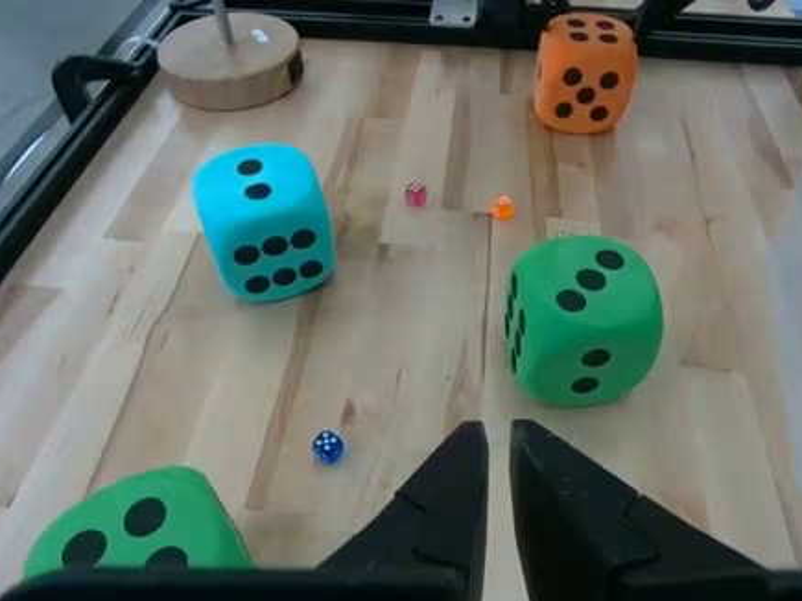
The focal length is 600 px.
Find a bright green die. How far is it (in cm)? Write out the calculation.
Pixel: (581, 288)
Endpoints: (584, 236), (584, 404)
Apparent size = 404 − 236 = 168 px
Physical size ≈ 10.2 cm
Distance = focal length × physical size ÷ apparent size = 600 × 10.2 ÷ 168 = 36.4 cm
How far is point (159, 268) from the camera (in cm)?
44.8
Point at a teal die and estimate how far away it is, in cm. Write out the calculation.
Pixel: (259, 190)
Endpoints: (243, 149), (288, 295)
Apparent size = √((288 − 243)² + (295 − 149)²) = 153 px
Physical size ≈ 10.4 cm
Distance = focal length × physical size ÷ apparent size = 600 × 10.4 ÷ 153 = 40.8 cm
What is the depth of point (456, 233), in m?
0.479
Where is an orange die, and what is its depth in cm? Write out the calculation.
Pixel: (585, 72)
Endpoints: (536, 67), (633, 79)
Apparent size = √((633 − 536)² + (79 − 67)²) = 98 px
Physical size ≈ 8.6 cm
Distance = focal length × physical size ÷ apparent size = 600 × 8.6 ÷ 98 = 52.7 cm
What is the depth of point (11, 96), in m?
2.211
